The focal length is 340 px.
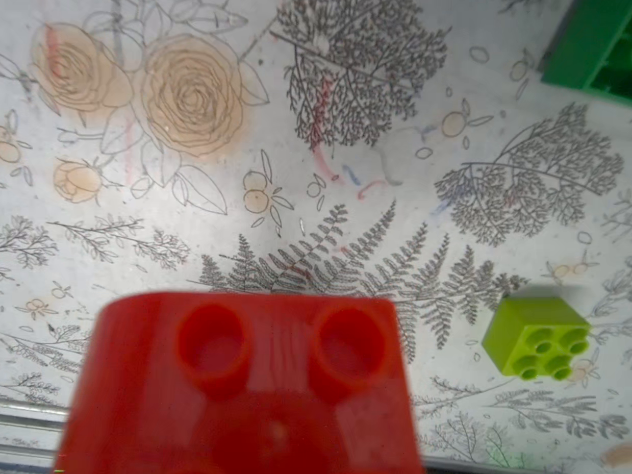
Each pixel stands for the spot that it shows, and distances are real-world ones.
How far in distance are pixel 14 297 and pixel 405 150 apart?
0.617 feet

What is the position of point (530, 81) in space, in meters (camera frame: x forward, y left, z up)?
(0.137, -0.077, 0.053)

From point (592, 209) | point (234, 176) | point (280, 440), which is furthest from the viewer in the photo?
point (592, 209)

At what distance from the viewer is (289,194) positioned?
0.143m

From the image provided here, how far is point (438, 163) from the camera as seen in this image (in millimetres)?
147

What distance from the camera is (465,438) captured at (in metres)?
0.245

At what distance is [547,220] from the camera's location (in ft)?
0.553

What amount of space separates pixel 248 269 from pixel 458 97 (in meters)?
0.106

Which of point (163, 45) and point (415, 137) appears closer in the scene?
point (163, 45)

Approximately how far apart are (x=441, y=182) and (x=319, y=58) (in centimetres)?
6.9

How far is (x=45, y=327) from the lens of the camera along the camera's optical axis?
0.156 meters

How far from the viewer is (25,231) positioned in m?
0.132

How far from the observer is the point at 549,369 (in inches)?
7.23

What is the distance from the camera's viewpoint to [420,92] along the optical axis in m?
0.132

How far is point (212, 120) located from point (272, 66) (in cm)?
2.8

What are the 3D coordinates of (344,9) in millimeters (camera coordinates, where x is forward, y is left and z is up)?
(115, -9, 70)

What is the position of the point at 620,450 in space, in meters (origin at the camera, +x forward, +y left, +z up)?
(0.274, -0.210, -0.140)

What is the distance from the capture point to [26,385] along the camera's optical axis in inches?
6.81

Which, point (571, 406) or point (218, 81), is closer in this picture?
point (218, 81)

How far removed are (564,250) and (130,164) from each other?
0.197m

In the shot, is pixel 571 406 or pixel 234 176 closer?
pixel 234 176

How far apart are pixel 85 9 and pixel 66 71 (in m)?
0.020

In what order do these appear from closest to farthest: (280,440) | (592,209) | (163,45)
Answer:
(280,440) → (163,45) → (592,209)
